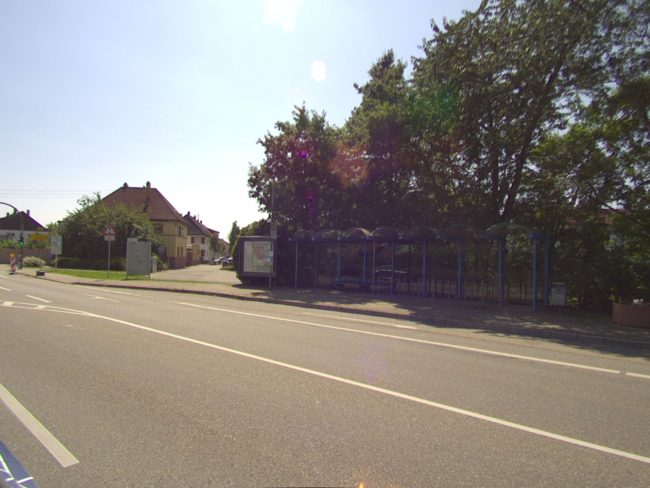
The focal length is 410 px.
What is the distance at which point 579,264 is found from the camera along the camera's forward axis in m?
14.1

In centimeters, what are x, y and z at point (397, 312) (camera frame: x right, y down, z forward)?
(216, 199, 1220)

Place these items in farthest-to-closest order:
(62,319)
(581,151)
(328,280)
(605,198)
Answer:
(328,280), (605,198), (581,151), (62,319)

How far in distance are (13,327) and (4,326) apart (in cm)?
22

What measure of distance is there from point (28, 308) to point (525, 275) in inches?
641

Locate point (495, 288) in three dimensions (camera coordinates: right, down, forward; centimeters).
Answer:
(649, 165, 1566)

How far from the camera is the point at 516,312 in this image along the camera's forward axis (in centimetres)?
1232

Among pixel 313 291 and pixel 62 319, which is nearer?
pixel 62 319

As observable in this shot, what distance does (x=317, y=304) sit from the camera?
550 inches

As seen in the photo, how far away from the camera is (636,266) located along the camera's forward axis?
1390 centimetres

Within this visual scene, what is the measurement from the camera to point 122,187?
61.1 meters

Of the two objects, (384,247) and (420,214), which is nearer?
(420,214)

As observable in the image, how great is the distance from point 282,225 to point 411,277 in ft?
24.0

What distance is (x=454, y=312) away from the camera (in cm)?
1224

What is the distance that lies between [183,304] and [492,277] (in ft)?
38.3

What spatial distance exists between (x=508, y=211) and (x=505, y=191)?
3.20 ft

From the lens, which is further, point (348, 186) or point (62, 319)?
point (348, 186)

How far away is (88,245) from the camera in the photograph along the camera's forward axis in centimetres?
4473

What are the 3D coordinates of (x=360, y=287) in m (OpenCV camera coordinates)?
(1.77, 2.11, 20.24)

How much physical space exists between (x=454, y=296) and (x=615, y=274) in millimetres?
5636

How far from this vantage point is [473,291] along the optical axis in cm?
1573

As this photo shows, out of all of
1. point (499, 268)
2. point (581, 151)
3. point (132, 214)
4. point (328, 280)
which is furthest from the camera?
point (132, 214)

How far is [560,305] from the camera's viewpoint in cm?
1477
